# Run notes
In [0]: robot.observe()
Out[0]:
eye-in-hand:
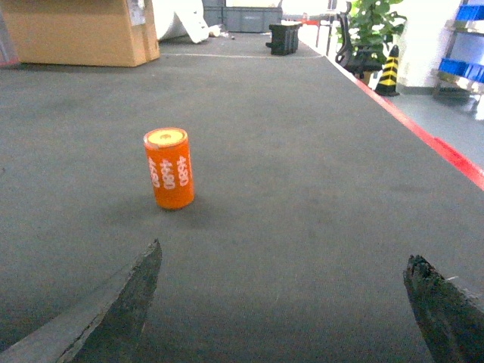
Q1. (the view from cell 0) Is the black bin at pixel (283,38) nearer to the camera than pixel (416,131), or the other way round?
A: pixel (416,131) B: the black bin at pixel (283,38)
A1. A

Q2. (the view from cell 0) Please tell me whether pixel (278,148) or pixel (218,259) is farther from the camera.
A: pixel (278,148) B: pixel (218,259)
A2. A

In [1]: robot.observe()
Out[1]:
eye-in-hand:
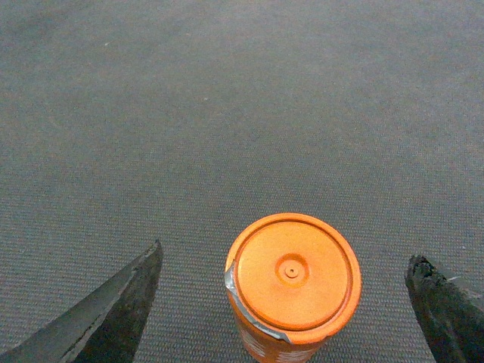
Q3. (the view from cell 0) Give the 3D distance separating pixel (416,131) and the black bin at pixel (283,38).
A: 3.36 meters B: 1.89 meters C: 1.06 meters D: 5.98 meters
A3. C

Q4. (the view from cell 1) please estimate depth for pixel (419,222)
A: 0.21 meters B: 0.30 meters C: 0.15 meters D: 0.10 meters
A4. A

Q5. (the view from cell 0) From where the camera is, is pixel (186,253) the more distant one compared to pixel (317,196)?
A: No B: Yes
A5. A

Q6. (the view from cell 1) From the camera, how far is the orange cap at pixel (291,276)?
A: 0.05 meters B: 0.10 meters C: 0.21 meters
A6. B

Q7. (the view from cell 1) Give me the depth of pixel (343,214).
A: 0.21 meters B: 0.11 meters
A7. A

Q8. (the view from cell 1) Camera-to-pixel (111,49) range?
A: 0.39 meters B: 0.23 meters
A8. A

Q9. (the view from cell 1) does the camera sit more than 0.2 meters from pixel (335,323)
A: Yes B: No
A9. B

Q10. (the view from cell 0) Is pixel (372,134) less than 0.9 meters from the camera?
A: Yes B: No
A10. A

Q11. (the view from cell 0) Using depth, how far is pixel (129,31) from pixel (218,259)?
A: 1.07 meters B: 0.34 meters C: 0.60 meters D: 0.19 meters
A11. A

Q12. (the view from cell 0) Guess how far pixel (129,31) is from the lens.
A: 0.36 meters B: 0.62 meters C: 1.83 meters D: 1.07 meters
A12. D

